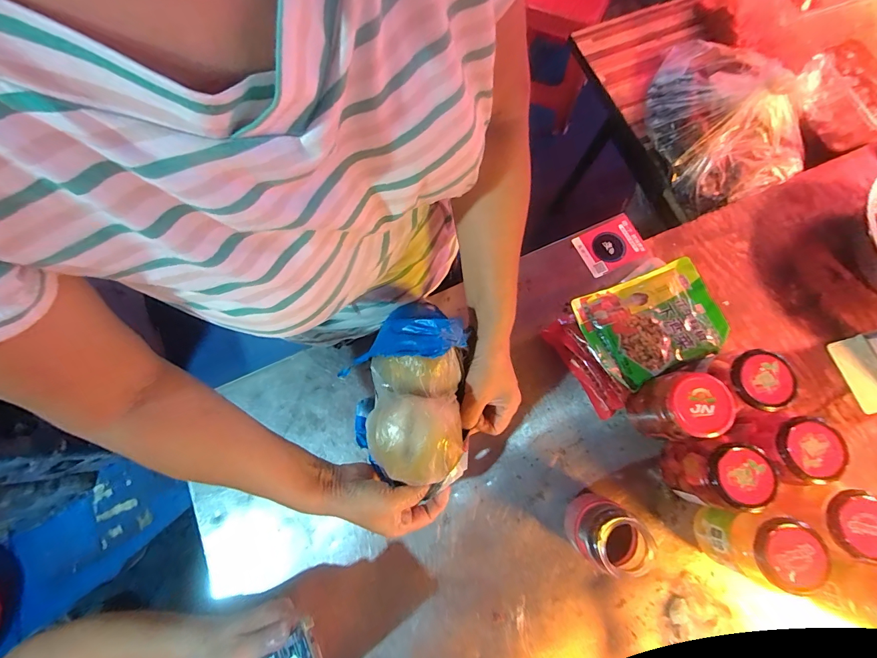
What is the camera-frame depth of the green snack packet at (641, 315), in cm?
53.2
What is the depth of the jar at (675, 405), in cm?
47.8
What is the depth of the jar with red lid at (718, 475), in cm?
46.0
